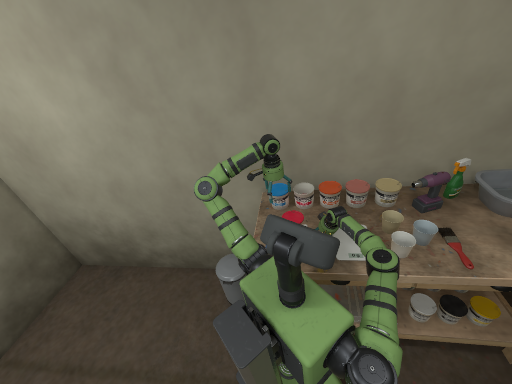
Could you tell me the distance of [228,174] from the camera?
0.830m

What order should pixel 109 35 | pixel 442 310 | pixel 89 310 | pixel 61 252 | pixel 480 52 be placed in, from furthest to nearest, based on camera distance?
1. pixel 61 252
2. pixel 89 310
3. pixel 442 310
4. pixel 109 35
5. pixel 480 52

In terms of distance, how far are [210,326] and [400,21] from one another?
212.5 cm

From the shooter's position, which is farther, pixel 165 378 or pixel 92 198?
pixel 92 198

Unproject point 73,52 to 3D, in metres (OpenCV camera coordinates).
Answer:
(-0.947, -0.724, 1.200)

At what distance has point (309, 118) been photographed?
1230 millimetres

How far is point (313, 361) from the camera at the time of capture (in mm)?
486

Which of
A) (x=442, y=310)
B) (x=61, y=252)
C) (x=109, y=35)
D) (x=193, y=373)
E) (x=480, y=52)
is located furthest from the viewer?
(x=61, y=252)

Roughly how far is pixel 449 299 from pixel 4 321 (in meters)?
3.180

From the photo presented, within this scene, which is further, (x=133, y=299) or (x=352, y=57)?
(x=133, y=299)

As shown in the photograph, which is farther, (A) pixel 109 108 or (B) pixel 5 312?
(B) pixel 5 312

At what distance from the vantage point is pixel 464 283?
0.914m

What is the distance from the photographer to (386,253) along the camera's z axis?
688mm

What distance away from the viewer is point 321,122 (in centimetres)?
123.4

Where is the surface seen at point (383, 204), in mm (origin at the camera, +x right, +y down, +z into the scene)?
(696, 68, 1262)

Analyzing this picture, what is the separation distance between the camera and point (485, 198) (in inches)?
45.43

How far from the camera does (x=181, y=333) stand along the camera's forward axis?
1.754m

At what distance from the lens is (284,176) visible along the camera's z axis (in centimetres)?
92.8

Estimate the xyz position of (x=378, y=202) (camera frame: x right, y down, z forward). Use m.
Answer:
(0.678, 0.058, 1.280)

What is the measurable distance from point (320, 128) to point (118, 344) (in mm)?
2115

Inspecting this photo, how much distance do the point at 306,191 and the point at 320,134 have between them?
1.125ft

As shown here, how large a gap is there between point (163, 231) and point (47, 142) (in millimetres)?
1004

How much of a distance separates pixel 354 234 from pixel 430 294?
1.121 meters
